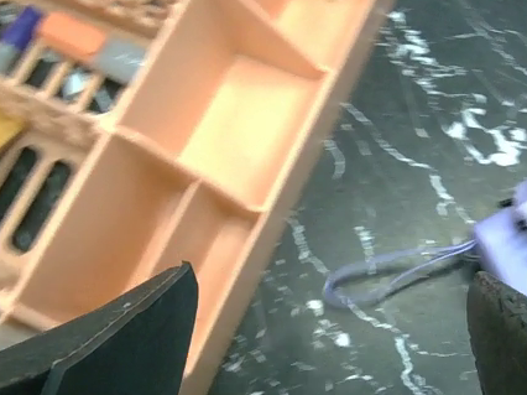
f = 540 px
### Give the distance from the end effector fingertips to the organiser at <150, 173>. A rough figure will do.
Approximately 0.14 m

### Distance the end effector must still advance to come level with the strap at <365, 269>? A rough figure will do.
Approximately 0.08 m

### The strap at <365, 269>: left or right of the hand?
Right

